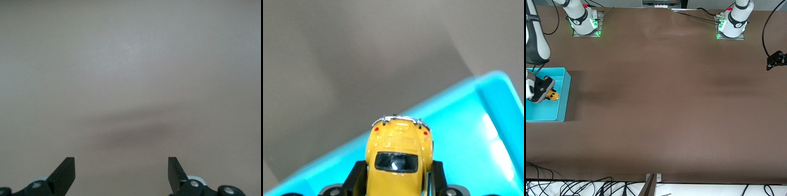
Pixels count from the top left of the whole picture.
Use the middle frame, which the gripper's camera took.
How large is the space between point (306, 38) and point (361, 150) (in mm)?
181

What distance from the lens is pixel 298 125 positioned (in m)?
0.349

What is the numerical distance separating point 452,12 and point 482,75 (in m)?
0.098

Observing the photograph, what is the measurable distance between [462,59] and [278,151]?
0.303 metres

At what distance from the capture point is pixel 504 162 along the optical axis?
33.0 centimetres

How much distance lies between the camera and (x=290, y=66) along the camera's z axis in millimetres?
338

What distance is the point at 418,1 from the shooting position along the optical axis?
1.014 ft

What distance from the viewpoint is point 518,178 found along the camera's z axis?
13.04 inches

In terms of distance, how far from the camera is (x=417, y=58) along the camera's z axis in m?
0.320

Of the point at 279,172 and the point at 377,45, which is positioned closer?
the point at 377,45

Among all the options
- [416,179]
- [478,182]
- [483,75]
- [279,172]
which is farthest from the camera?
[279,172]

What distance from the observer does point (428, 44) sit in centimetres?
31.6

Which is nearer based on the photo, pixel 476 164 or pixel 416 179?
pixel 416 179

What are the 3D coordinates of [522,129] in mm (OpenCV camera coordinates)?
(151, 37, 252)

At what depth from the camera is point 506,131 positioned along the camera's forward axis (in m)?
0.311

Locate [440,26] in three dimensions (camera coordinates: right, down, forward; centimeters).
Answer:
(6.7, -10.1, 31.1)

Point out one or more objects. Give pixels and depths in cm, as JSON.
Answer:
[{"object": "yellow beetle car", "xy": [396, 177], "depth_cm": 14.0}]

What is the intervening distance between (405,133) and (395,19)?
0.693ft
